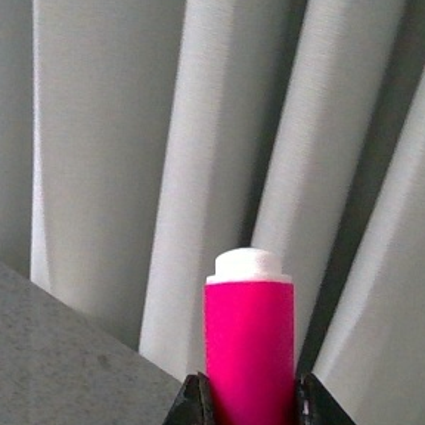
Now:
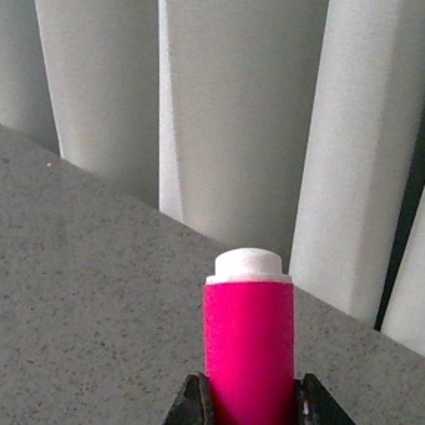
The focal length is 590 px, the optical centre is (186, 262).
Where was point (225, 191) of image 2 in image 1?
[86, 268]
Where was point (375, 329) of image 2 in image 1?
hidden
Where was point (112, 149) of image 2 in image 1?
out of view
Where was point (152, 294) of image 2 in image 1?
[13, 361]
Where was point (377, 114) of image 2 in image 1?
[199, 226]
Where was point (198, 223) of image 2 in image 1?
[63, 293]
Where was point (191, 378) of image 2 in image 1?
on the gripper
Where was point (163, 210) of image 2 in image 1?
[33, 279]
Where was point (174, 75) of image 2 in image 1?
[44, 169]
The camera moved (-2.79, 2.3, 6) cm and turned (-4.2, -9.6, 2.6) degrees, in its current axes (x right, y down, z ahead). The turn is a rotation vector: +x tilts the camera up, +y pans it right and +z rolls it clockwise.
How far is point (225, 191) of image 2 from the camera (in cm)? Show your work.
In image 1: (86, 268)
Lens distortion: small
With the camera's turn undone = (86, 268) rotated by (4.2, 9.6, -2.6) degrees = (185, 227)
Disparity in x = 185 - 225 = -40 px
Pixels from centre = 185 - 186 = -1 px
Depth = (focal length · move right - pixels from centre · move ahead) / disparity = (590 · (-2.79) - (-1) · 6) / (-40) = (-1646.1 - (-6)) / (-40) = -1640.1 / (-40) = 41.0 cm
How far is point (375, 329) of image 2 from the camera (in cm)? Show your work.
In image 1: hidden, so can't triangulate
Depth by eye ≈ 38.0 cm
